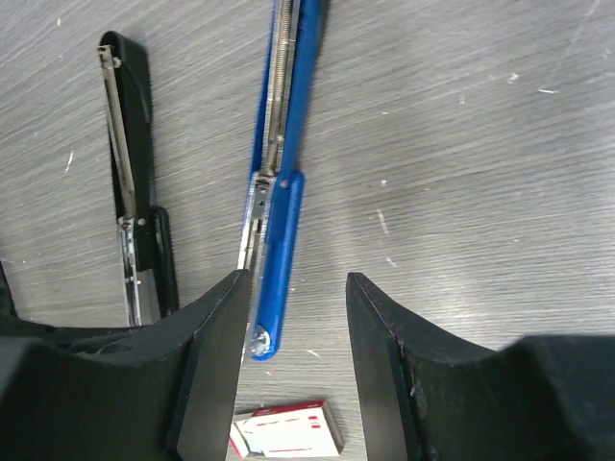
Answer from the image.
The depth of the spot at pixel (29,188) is 0.405 m.
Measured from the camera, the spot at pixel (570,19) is 0.180 m away.
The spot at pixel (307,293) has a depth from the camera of 0.276 m.
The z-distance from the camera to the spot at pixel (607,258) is 0.192 m.
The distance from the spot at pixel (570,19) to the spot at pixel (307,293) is 0.215 m.
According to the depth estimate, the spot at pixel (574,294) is 0.201 m from the camera.
